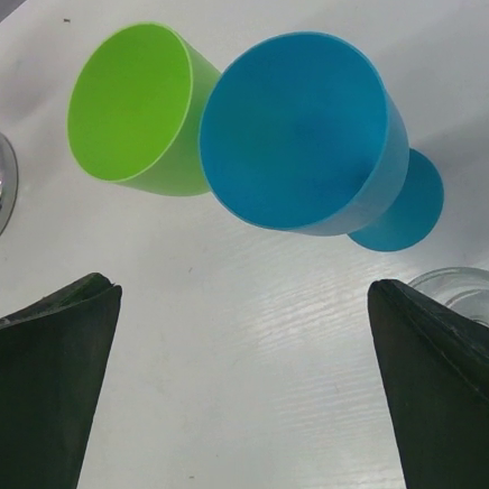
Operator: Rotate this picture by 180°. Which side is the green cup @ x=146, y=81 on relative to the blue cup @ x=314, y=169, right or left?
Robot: Right.
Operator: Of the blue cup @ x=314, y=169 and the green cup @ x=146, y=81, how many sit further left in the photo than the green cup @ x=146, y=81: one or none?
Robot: None.
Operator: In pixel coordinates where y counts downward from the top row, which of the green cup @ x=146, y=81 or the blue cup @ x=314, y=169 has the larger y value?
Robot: The blue cup.
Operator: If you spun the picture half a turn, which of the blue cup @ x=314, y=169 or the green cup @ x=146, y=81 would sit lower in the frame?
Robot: The green cup.
